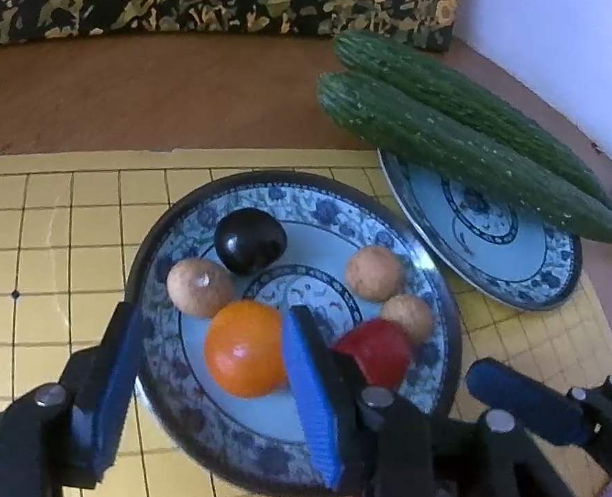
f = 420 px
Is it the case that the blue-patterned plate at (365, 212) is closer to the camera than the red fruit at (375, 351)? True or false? false
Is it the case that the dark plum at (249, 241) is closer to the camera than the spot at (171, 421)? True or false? false
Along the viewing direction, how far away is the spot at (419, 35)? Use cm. 38.9 cm
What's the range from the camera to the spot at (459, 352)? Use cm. 18.4 cm
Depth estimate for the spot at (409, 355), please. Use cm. 15.9 cm
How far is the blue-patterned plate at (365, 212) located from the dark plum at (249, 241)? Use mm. 74 mm
